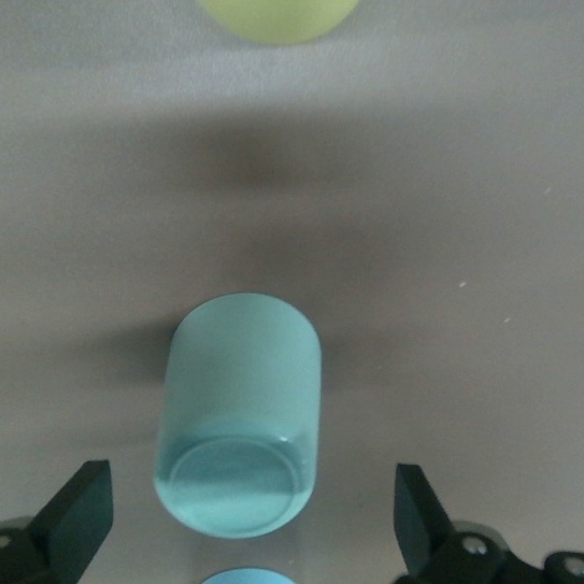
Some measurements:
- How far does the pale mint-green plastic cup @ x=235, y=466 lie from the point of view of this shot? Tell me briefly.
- It's about 15.6 cm away.
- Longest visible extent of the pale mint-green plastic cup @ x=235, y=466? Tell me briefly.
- Approximately 10.1 cm.
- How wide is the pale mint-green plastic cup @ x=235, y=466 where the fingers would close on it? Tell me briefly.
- It's about 5.7 cm across.
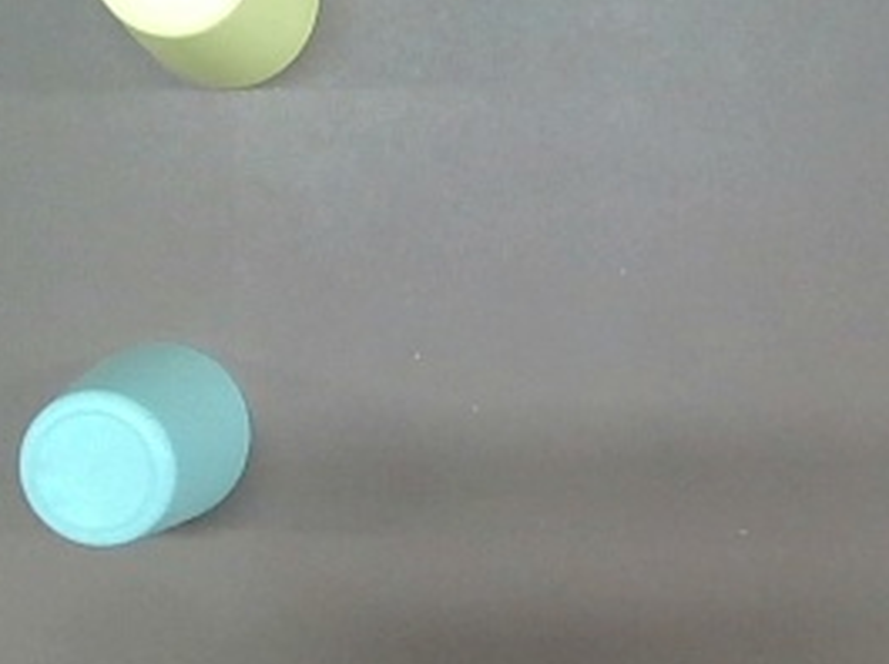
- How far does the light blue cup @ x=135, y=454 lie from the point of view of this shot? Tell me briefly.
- It's about 45.5 cm away.
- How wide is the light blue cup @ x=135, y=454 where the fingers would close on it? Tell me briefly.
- It's about 6.6 cm across.
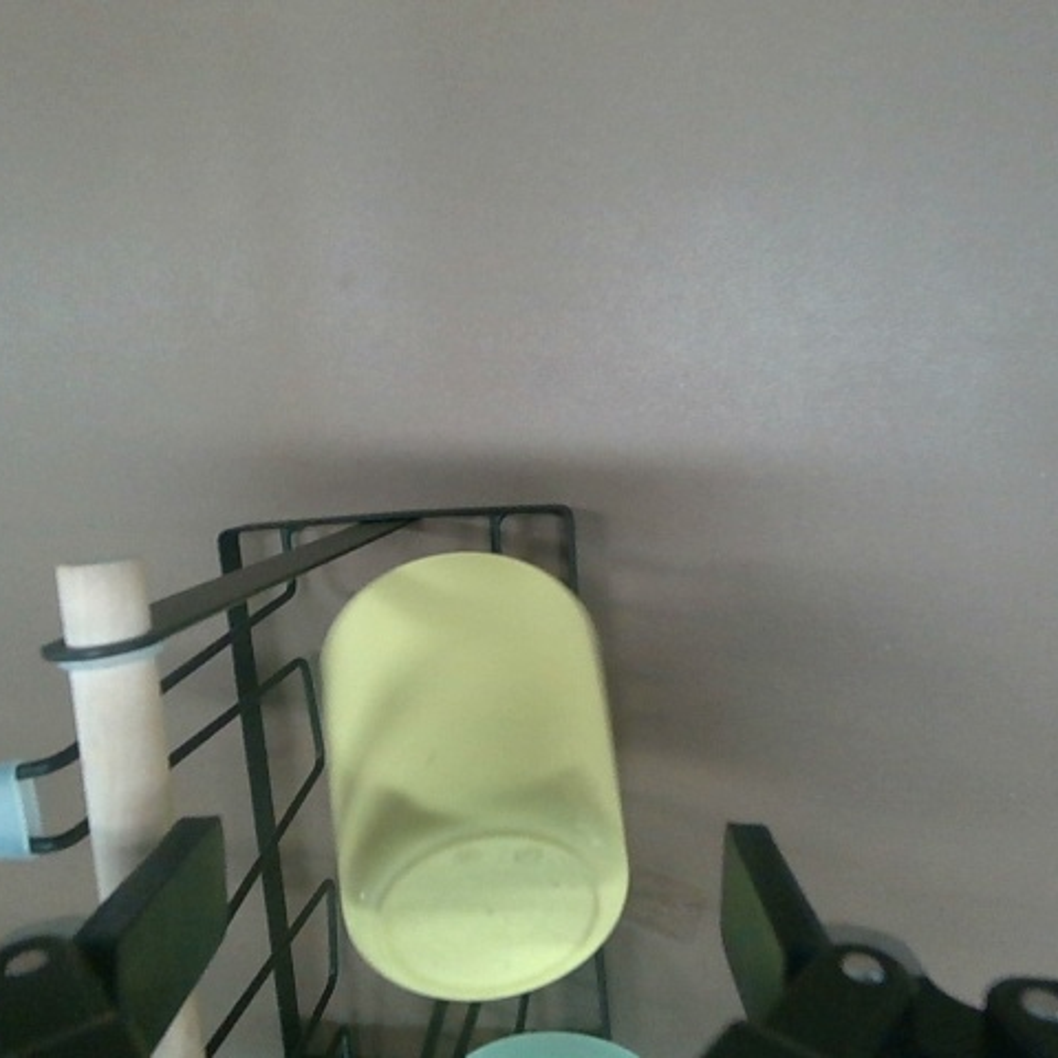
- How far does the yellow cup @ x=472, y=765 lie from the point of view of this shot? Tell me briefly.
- It's about 16.8 cm away.
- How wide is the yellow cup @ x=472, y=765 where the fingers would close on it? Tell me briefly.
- It's about 6.0 cm across.
